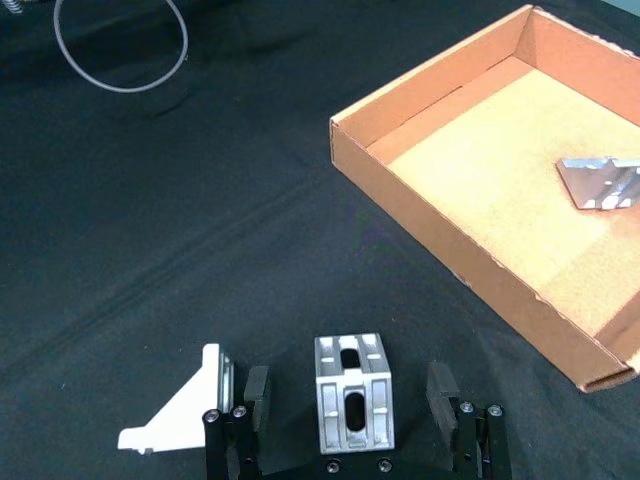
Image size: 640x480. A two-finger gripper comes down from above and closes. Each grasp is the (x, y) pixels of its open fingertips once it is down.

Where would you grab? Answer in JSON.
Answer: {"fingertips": [[294, 393], [407, 385]]}

